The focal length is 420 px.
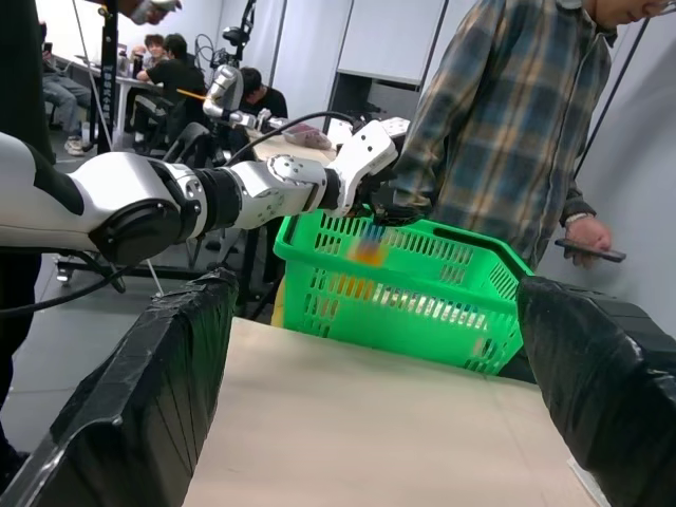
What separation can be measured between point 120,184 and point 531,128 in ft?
2.840

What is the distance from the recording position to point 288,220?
1.870 ft

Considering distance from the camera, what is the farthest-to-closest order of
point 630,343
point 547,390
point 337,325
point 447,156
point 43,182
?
point 447,156, point 337,325, point 43,182, point 547,390, point 630,343

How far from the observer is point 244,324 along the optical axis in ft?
1.847

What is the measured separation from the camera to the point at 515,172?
91.5cm

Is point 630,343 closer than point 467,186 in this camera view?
Yes

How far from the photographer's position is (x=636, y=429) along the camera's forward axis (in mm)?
62

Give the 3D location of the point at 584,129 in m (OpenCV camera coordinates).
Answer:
(0.590, -0.290, 0.957)

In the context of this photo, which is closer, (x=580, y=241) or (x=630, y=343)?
(x=630, y=343)

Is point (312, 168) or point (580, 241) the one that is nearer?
point (312, 168)

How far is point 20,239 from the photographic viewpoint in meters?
0.259

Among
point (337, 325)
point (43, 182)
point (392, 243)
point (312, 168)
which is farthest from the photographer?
point (392, 243)

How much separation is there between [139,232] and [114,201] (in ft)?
0.092

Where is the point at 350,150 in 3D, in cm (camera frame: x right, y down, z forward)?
(2.2, -12.3, 49.6)

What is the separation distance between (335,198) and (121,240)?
0.261m

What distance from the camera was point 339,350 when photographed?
1.851ft

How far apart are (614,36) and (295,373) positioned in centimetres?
105.5

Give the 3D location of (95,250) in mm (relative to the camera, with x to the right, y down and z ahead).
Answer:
(-177, -2, 308)

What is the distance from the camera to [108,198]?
295mm

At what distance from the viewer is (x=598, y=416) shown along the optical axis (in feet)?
0.229

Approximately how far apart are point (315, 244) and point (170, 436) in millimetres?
719

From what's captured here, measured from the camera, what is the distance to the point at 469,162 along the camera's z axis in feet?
3.105

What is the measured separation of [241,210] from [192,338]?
33.8 cm
